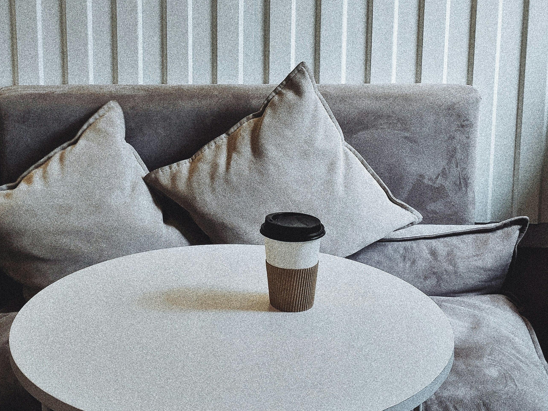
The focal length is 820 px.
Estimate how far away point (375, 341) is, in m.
1.087
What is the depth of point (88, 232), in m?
1.647
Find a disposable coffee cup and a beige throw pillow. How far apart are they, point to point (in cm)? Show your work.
Disposable coffee cup: at (291, 259), depth ≈ 112.7 cm
Beige throw pillow: at (285, 175), depth ≈ 170.9 cm
Gap across the image ≈ 7.6 cm
Depth gap = 170.9 − 112.7 = 58.2 cm
Total distance = √(gap across the image² + depth gap²) = √(7.6² + 58.2²) = 58.7 cm
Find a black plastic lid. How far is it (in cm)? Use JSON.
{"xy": [291, 227], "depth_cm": 111.1}
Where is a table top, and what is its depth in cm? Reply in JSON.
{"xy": [227, 350], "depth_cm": 106.6}
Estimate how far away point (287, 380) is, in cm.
99.9
